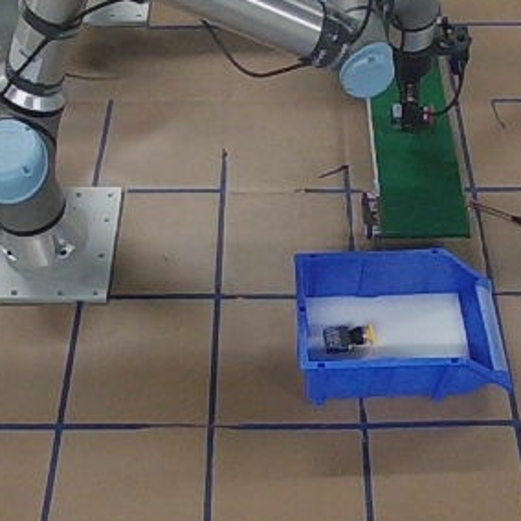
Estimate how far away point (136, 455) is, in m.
1.041
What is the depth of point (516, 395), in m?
1.083
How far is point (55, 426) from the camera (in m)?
1.063
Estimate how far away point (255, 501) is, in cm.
100.4
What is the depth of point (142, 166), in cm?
133.4
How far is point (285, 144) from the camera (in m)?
1.359
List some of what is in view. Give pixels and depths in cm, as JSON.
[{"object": "yellow push button", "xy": [336, 338], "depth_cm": 107.3}, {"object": "white foam pad right bin", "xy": [408, 327], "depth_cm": 111.2}, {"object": "red black wire pair", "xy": [512, 217], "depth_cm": 126.0}, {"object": "green conveyor belt", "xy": [419, 173], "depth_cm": 123.3}]
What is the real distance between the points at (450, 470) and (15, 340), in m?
0.740
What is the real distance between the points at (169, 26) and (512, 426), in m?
1.144
